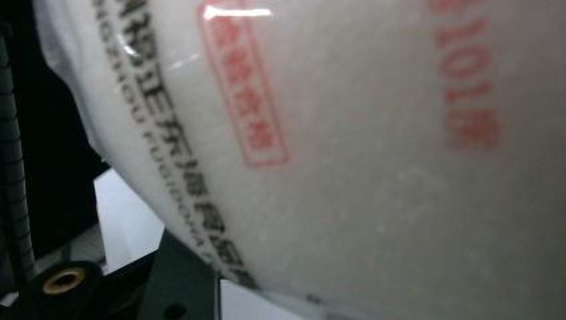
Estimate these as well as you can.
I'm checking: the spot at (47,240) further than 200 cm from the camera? no
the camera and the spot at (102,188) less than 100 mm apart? no
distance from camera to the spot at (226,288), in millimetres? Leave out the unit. 209
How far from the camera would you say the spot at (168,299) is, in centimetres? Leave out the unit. 6.2
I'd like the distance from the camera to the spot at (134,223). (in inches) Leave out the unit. 11.3
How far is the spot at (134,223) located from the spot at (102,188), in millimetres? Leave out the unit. 94
